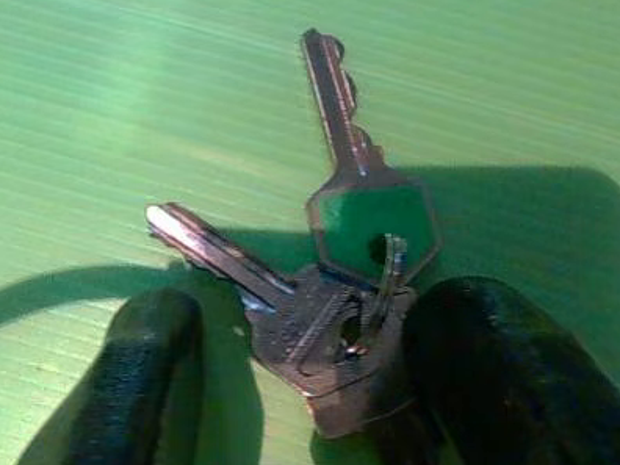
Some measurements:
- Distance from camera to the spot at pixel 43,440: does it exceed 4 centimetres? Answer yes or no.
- yes
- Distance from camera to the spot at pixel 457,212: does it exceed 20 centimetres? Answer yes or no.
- no
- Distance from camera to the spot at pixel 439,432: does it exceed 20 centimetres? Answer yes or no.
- no
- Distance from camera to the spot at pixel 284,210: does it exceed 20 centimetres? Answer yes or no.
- no
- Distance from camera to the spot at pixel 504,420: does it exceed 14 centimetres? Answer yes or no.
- no
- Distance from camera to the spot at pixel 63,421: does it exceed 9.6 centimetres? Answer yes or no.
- no
